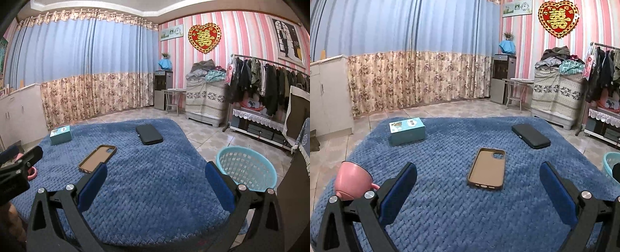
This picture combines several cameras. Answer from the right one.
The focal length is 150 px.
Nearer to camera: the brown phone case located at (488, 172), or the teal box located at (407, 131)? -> The brown phone case is nearer the lens.
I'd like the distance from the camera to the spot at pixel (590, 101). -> Estimated at 141.7cm.
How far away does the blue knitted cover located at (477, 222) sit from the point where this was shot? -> I'd estimate 21.3cm.
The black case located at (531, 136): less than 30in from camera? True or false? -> true
